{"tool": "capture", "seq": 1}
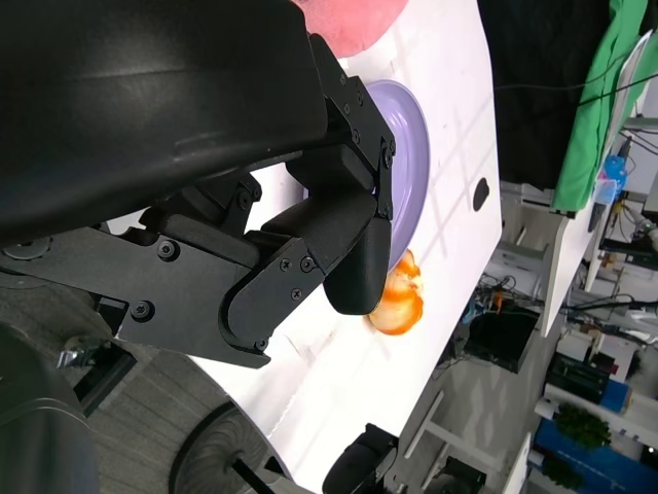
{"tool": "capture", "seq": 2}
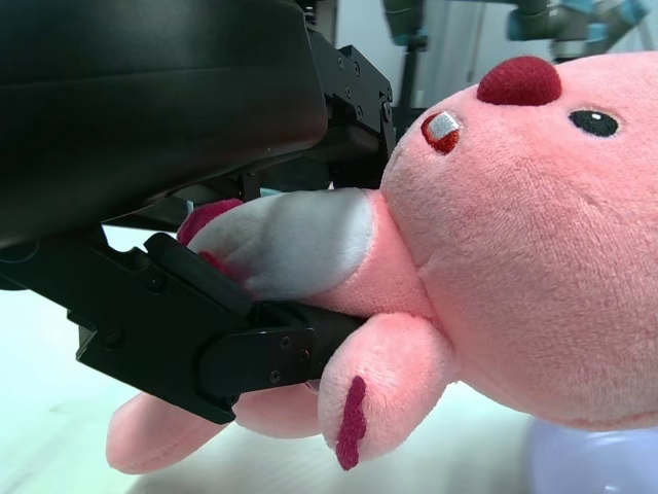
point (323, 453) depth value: 23 centimetres
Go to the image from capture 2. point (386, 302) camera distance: 10 centimetres
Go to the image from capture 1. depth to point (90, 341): 104 centimetres
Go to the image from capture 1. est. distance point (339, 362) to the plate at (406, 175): 23 centimetres
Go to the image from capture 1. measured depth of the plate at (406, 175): 47 centimetres
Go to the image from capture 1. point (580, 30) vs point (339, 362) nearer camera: point (339, 362)
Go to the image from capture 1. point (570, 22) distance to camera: 74 centimetres
